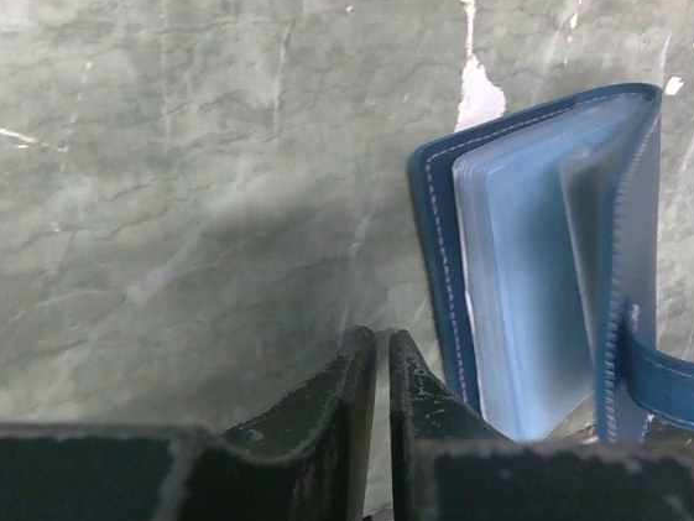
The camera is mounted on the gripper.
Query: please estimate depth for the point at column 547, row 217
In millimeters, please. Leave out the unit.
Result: 138
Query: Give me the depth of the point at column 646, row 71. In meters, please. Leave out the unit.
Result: 0.163
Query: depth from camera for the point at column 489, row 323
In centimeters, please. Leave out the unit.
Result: 14.7
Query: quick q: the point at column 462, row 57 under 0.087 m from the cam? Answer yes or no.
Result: no
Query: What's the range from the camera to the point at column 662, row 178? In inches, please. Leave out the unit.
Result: 7.1
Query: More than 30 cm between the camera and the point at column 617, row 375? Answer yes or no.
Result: no
